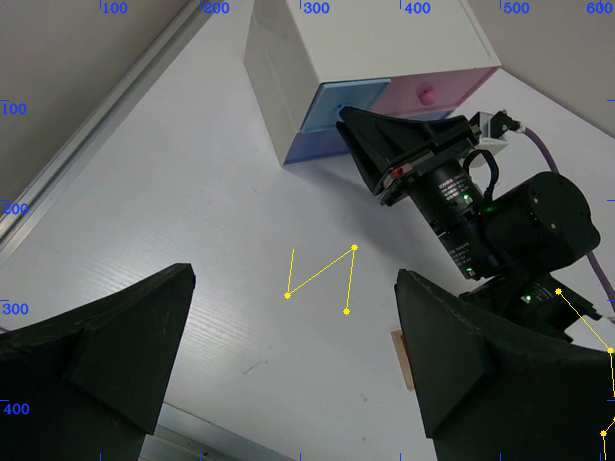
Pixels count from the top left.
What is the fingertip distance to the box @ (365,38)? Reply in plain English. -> Something like 30 cm.
